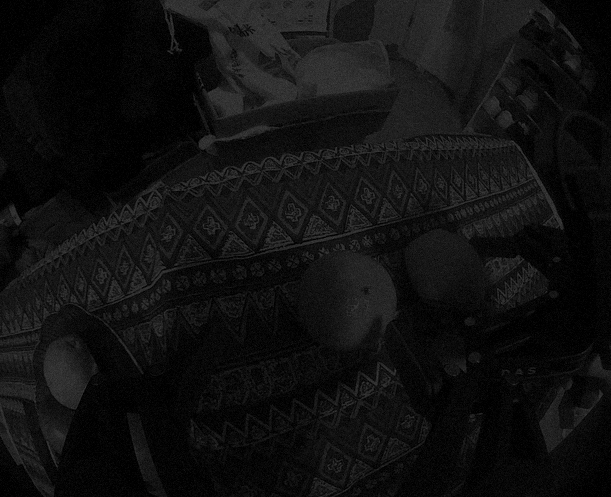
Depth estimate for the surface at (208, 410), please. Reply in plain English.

Looks like 124 mm.

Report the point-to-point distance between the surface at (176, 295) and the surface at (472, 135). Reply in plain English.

Around 436 mm, point to point.

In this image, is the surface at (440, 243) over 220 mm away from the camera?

No.

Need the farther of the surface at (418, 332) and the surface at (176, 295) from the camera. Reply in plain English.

The surface at (418, 332), I'd say.

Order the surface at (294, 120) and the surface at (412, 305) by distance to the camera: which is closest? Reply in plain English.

It looks like the surface at (412, 305) is nearer.

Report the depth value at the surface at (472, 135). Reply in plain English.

About 262 mm from the camera.

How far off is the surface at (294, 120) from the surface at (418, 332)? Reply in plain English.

~334 mm

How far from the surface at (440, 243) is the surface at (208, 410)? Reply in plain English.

About 207 mm.

